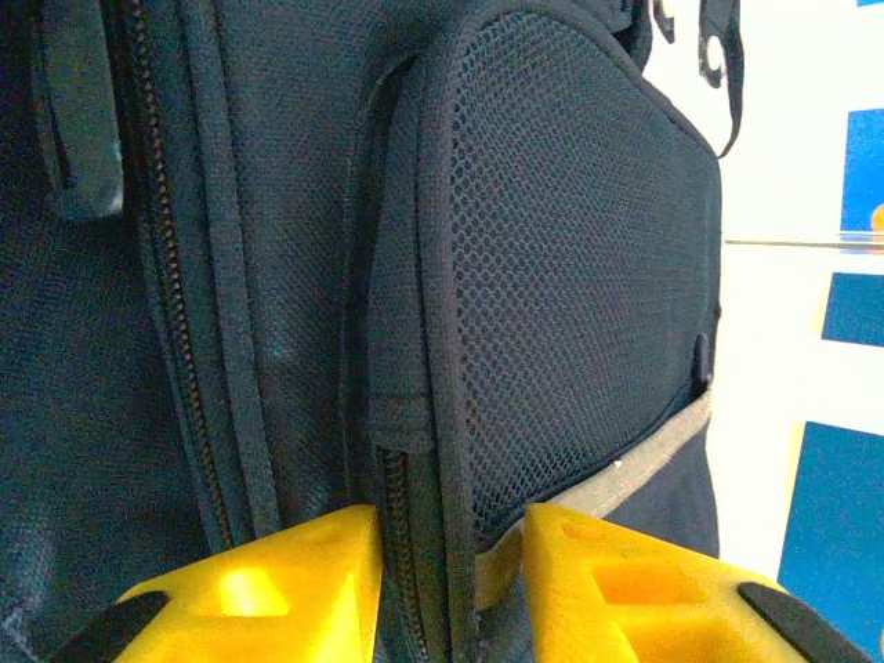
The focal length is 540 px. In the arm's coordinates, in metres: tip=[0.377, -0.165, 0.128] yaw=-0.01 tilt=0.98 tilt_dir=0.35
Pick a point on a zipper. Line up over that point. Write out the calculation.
Zipper: pixel (140, 82)
Spot straight below the gripper: (452, 529)
Gap right in the picture ≈ -0.027 m
Gap up in the picture ≈ 0.075 m
Picture right, in the arm's axes = (cos(yaw), sin(yaw)) = (cos(-0.01), sin(-0.01)) = (1.000, -0.010)
Picture up, in the arm's axes = (-sin(yaw), cos(yaw)) = (0.010, 1.000)
Move = gap right × picture right + gap up × picture up = -0.027 × (1.000, -0.010) + 0.075 × (0.010, 1.000) = (-0.026, 0.075) m
Goal = tip + move = (0.377, -0.165) + (-0.026, 0.075) = (0.351, -0.090) m
Distance to move = √((-0.026)² + 0.075²) = 0.079 m
Lined up already (within 0.02 m)? 0.079 ≥ 0.02, so no
